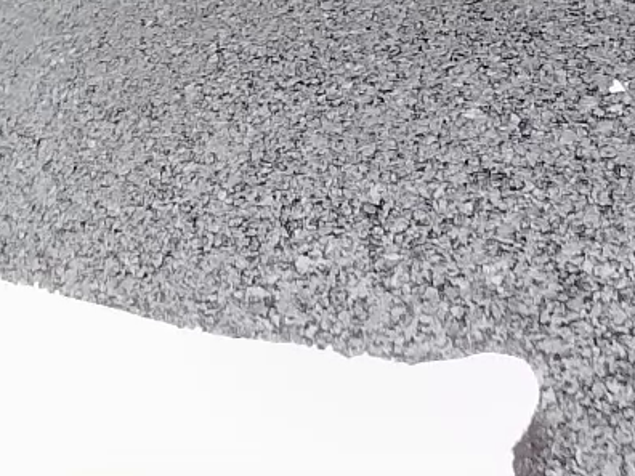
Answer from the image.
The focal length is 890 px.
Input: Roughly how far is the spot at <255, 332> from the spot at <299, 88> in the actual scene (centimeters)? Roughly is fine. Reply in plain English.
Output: It comes to 5 centimeters.
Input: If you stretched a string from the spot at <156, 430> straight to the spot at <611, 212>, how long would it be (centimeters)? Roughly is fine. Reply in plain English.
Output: Close to 8 centimeters.
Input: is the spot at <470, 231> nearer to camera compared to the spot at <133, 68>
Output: Yes
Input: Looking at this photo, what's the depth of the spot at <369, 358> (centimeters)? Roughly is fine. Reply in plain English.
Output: About 13 centimeters.
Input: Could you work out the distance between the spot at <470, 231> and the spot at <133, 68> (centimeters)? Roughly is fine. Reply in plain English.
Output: Roughly 9 centimeters.
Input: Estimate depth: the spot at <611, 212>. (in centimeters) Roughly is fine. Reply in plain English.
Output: It's 13 centimeters away.
